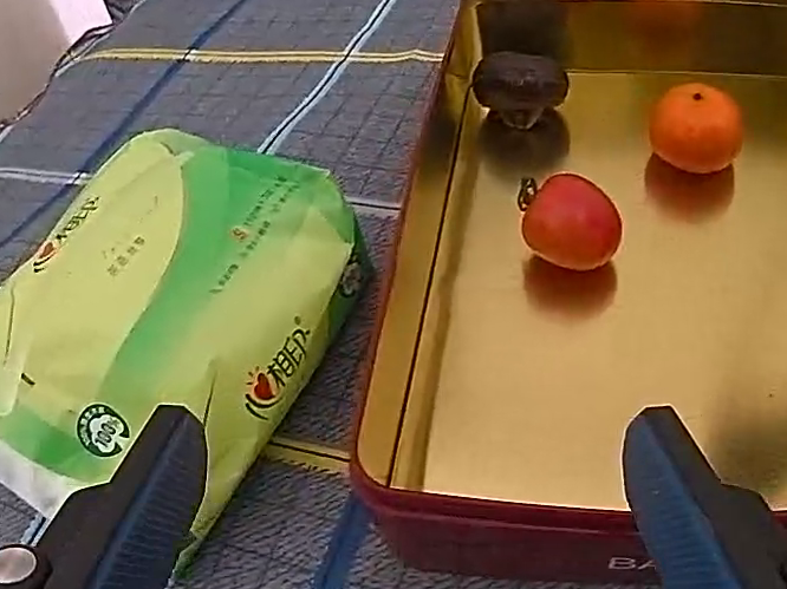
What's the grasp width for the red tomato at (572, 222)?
3 centimetres
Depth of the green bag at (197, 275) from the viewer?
21 centimetres
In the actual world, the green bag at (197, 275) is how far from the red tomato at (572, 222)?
12 centimetres
